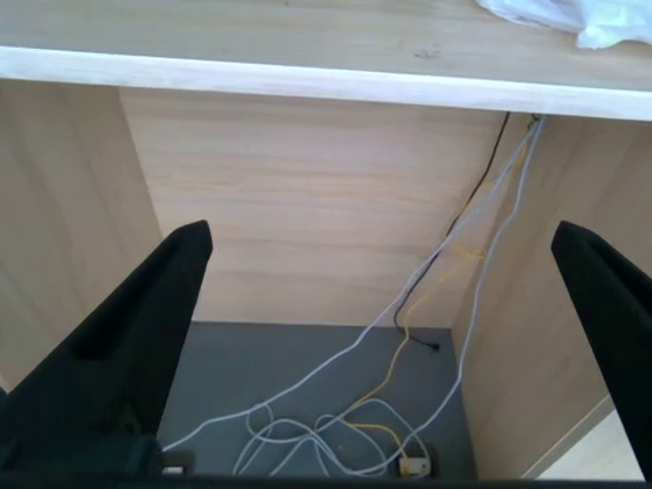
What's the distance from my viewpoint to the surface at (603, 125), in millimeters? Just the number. 633
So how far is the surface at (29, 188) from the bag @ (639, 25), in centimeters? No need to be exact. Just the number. 67
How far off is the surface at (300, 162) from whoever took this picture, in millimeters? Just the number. 909
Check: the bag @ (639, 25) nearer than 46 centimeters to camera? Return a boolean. true
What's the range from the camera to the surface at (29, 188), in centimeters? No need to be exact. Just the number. 60
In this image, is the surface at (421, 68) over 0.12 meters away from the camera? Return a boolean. true
